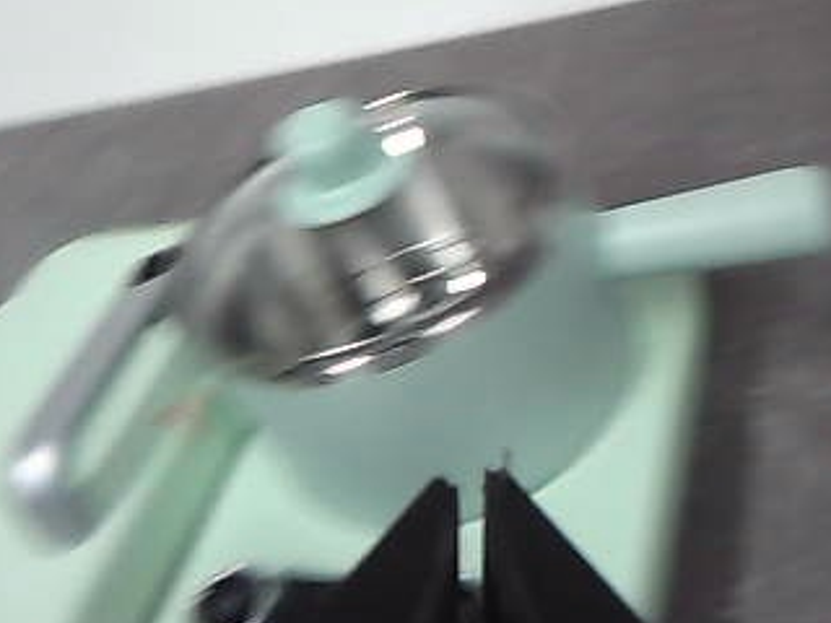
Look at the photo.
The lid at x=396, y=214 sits 30.0 cm from the gripper's fingertips.
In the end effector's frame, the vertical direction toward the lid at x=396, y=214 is down.
